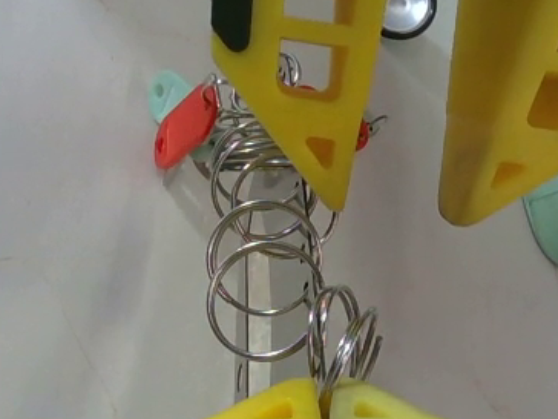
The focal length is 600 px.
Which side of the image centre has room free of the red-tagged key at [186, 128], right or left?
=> right
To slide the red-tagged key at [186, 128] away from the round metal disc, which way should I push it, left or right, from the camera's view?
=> left
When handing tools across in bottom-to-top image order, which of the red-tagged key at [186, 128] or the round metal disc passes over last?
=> the round metal disc
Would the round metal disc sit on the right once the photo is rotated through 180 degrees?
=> no
